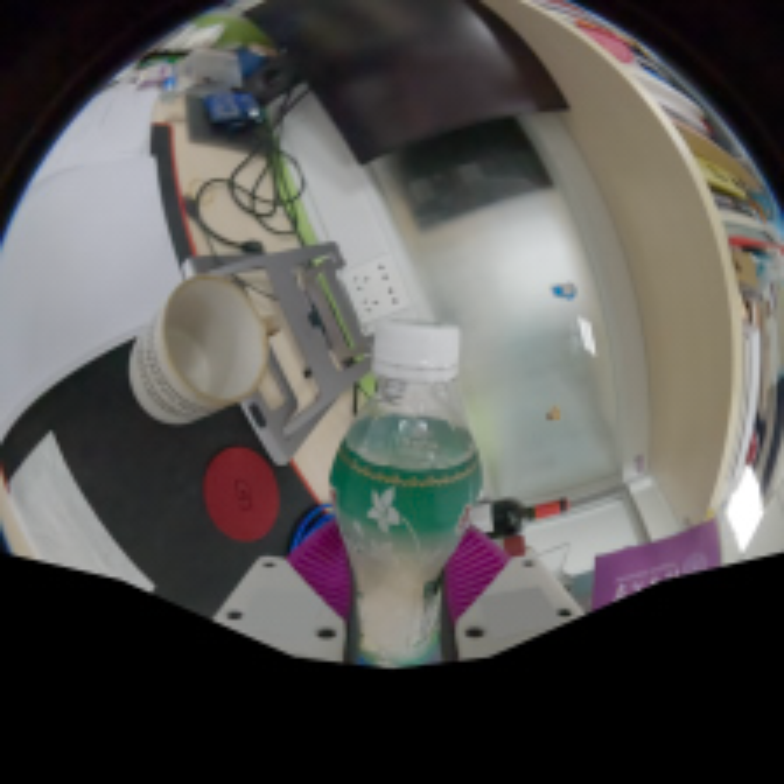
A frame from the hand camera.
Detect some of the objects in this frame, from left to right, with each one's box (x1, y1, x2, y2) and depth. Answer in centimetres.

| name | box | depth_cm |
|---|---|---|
| paper cup | [130, 276, 270, 424] | 22.1 |
| gray laptop stand | [182, 242, 371, 466] | 39.8 |
| red round coaster | [203, 448, 280, 542] | 23.7 |
| white power strip | [340, 256, 410, 332] | 42.8 |

